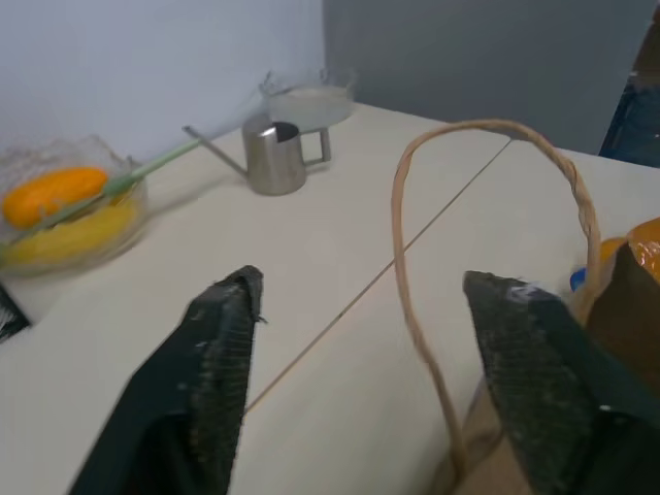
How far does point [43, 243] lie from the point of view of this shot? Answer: 41 cm
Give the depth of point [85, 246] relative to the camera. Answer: 42 cm
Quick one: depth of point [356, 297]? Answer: 38 cm
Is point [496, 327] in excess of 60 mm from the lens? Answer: yep
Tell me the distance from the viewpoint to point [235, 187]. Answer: 55 cm
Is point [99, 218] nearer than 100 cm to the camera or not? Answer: yep
